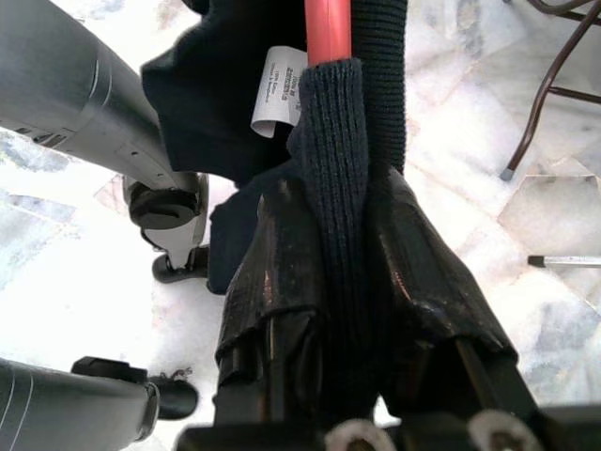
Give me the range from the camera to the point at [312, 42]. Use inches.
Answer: 3.0
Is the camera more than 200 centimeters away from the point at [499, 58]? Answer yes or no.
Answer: no
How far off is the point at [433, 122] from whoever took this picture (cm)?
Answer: 93.1
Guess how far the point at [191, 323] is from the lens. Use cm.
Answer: 72.9
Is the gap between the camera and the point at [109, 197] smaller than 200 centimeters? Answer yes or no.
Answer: yes
